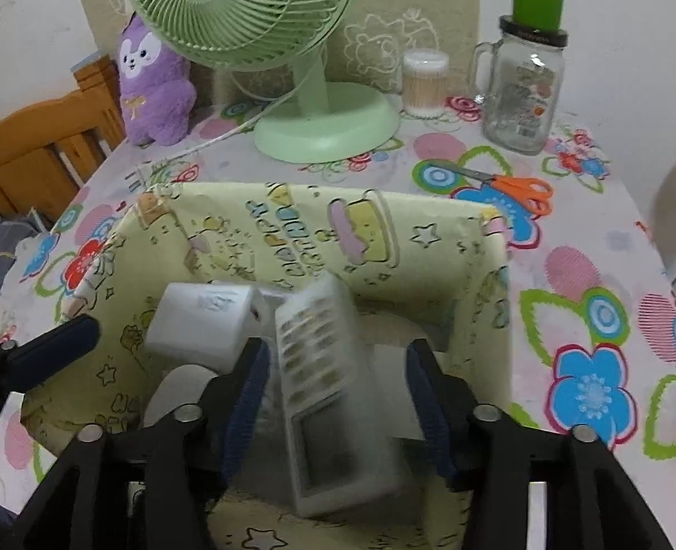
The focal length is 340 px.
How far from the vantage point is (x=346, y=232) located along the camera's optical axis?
0.558 ft

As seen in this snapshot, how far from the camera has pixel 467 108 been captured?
387mm

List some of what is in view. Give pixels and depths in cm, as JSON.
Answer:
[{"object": "remote", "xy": [328, 381], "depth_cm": 14.9}, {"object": "box", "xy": [317, 197], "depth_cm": 16.1}]

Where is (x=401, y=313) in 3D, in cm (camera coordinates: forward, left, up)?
(20.7, -3.9, -2.4)

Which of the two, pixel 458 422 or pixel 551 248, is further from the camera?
pixel 551 248

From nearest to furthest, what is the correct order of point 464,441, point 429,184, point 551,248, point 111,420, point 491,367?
point 464,441 < point 491,367 < point 111,420 < point 551,248 < point 429,184

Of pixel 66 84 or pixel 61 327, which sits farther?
pixel 66 84

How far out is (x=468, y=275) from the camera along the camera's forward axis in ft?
0.518

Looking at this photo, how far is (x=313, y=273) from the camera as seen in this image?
20.0 cm

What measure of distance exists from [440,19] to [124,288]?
0.454m

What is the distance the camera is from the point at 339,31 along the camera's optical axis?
0.372 meters

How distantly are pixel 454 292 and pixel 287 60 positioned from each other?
0.230m

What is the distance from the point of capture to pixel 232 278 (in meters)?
0.226

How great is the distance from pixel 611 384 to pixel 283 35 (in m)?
0.350

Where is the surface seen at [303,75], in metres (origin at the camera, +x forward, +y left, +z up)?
(0.321, 0.037, 0.213)

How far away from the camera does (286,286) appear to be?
0.215 m

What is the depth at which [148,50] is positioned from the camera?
0.328 meters

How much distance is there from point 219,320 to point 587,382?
22.9 centimetres
